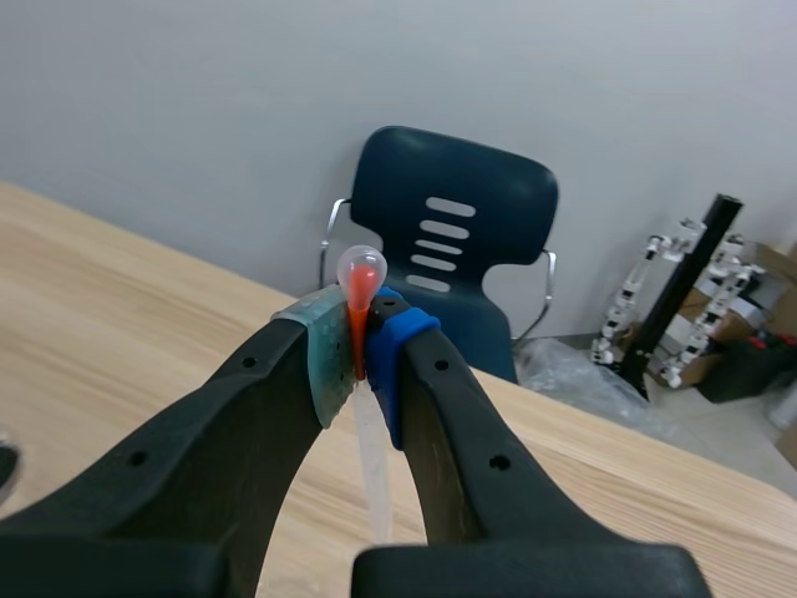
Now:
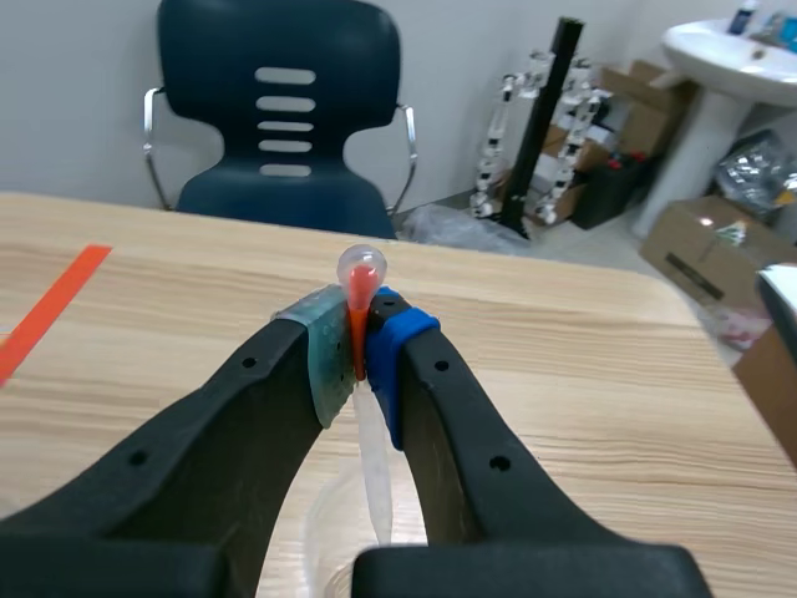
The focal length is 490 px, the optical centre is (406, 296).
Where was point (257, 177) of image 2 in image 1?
[401, 283]
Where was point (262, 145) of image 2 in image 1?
[413, 258]
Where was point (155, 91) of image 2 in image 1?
[342, 201]
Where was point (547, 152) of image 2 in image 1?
[683, 314]
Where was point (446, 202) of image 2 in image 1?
[567, 340]
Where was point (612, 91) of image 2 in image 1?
[765, 268]
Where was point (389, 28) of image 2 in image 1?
[551, 185]
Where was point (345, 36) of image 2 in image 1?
[510, 185]
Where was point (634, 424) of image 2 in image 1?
out of view
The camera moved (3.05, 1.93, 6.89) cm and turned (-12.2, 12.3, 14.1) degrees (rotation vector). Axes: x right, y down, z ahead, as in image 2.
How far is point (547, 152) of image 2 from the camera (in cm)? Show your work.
Match in image 1: (683, 314)
Lens distortion: small
With the camera's turn undone = (683, 314) rotated by (12.2, -12.3, -14.1) degrees = (548, 161)
Shift in y = 161 − 152 = 9 px, too small to triangulate
Estimated depth ≈ 196.4 cm
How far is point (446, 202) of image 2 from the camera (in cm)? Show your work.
Match in image 1: (567, 340)
Lens distortion: small
With the camera's turn undone = (567, 340) rotated by (12.2, -12.3, -14.1) degrees = (451, 210)
Shift in y = 210 − 202 = 8 px, too small to triangulate
Estimated depth ≈ 185.6 cm
